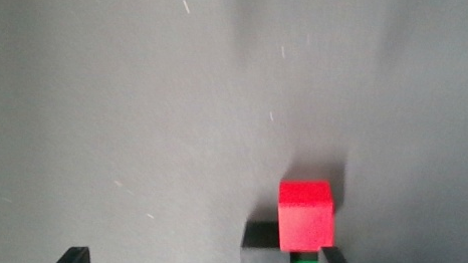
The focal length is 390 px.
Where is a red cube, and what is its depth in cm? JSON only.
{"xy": [305, 215], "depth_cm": 23.7}
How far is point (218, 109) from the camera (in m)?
0.269
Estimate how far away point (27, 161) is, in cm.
30.8
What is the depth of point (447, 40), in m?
0.233
